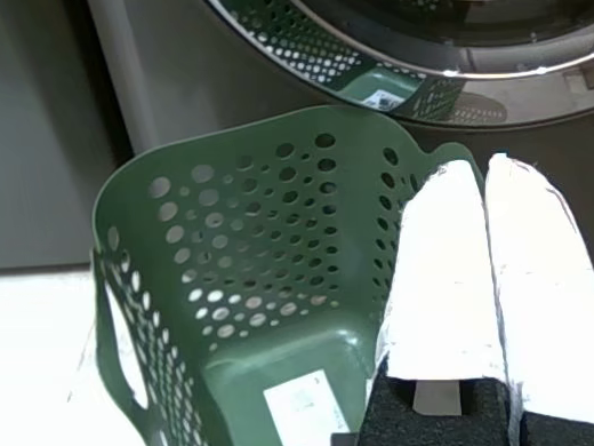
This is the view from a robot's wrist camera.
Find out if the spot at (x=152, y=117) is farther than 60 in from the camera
no
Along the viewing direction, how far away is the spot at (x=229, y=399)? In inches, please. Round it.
Estimated at 32 in.
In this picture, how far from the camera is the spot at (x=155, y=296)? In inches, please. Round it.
Around 28 in.
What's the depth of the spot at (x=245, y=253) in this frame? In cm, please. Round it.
The spot at (x=245, y=253) sits about 76 cm away.
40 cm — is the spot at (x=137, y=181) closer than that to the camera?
no
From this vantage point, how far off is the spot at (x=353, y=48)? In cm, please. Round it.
The spot at (x=353, y=48) sits about 62 cm away.
